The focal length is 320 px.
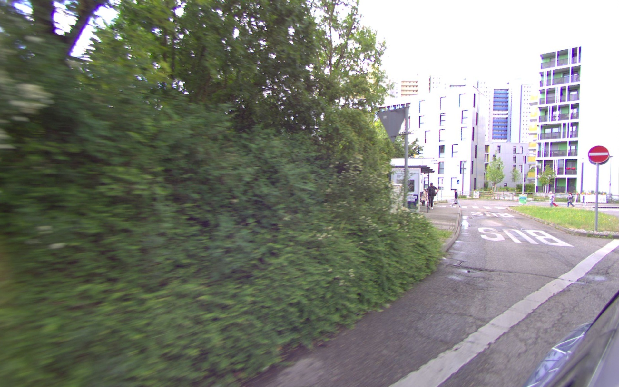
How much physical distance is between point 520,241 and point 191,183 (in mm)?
9671

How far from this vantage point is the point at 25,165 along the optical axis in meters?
2.42

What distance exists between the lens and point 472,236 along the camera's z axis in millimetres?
10089

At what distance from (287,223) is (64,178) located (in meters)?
2.39

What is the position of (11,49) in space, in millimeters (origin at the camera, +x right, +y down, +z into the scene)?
(-1958, -898, 2128)

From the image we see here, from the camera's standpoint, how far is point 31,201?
233 centimetres

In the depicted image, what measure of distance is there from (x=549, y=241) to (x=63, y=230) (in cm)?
1156

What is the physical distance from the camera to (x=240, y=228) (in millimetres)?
4195

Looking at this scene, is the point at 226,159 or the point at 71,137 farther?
the point at 226,159

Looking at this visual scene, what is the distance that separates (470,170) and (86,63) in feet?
197

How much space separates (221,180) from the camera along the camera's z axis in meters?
3.51

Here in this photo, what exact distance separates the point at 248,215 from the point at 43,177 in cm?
204

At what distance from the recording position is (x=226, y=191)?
4.30 metres

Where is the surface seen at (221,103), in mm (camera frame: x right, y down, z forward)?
(-1043, -1038, 3981)

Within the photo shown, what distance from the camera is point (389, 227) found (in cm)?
517

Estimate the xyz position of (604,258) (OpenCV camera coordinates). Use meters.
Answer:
(6.65, 1.47, 7.13)

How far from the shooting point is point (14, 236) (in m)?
2.11

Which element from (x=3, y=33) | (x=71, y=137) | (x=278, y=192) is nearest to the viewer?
(x=3, y=33)

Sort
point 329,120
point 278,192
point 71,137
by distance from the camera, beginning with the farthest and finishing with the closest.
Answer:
point 329,120 → point 278,192 → point 71,137

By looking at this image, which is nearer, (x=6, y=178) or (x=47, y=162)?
(x=6, y=178)

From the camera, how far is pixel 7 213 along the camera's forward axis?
7.07 ft

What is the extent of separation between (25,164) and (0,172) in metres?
0.16

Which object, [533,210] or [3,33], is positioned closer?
[3,33]
